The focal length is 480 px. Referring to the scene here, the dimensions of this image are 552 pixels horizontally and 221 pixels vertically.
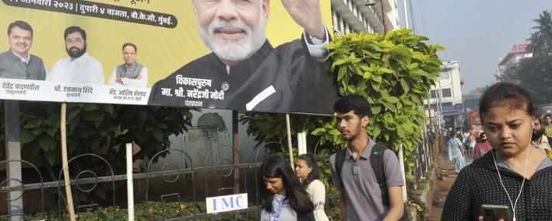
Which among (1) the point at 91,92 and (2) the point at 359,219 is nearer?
(2) the point at 359,219

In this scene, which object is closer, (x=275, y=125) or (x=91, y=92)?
(x=91, y=92)

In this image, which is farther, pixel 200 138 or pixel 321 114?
pixel 200 138

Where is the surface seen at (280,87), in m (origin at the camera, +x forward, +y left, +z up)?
(5.13, -0.05, 0.24)

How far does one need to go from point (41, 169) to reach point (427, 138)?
480 inches

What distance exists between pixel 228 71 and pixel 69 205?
184 centimetres

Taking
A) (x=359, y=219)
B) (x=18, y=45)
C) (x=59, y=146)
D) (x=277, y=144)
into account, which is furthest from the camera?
(x=277, y=144)

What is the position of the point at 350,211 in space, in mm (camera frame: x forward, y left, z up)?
(2874, -449, -604)

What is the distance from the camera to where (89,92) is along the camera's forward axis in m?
3.58

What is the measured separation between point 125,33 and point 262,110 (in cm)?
159

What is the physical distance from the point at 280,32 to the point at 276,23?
0.11 meters

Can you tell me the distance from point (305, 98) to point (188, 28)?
5.26 ft

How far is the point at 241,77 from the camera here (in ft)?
15.5

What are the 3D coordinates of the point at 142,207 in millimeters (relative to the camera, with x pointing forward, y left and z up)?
(5191, 1390, -1017)

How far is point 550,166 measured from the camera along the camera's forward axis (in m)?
1.69

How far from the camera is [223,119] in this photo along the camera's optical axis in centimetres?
725

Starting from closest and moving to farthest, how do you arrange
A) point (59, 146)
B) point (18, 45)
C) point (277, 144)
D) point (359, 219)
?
point (359, 219)
point (18, 45)
point (59, 146)
point (277, 144)

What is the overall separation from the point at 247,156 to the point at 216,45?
9.35 feet

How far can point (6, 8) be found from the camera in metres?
3.29

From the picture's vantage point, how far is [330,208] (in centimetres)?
571

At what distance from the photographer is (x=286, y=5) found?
555 cm

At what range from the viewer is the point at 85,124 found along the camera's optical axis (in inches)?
190

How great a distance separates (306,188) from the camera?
3.80m
